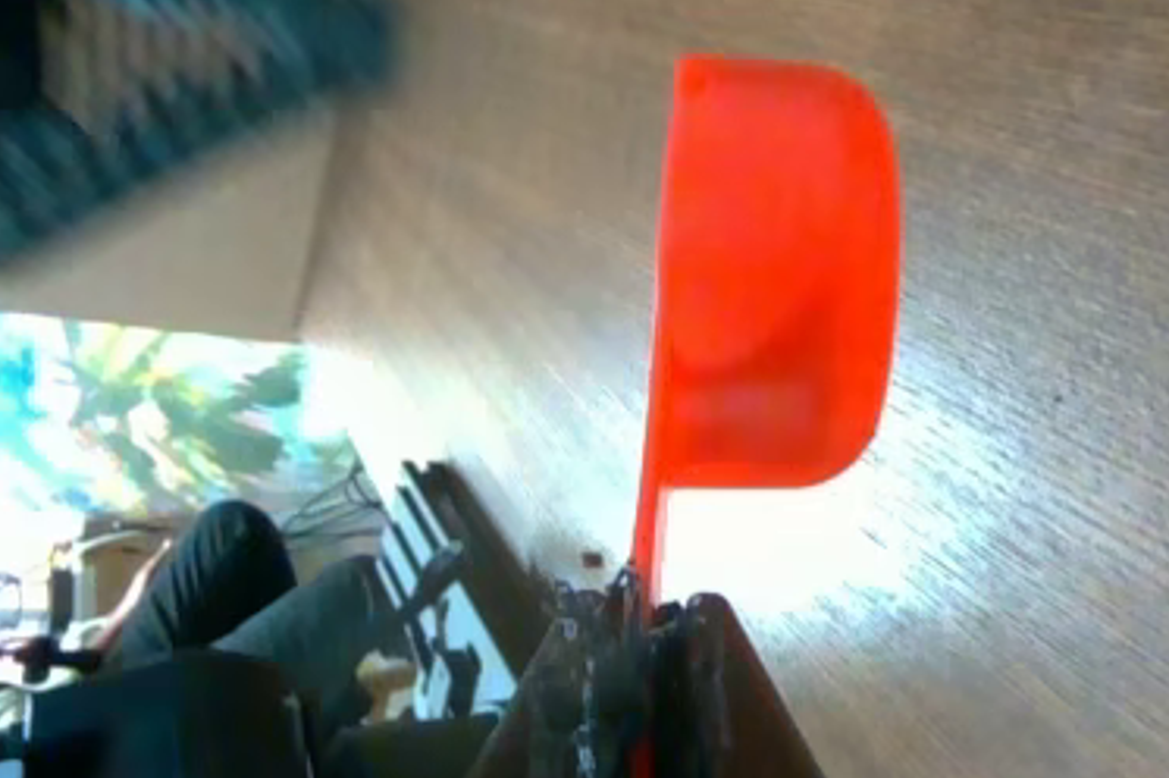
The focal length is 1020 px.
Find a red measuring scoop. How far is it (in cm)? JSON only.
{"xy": [775, 321], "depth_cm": 11.1}
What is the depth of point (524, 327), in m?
0.45
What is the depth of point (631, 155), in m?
0.39
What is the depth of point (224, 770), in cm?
26.3
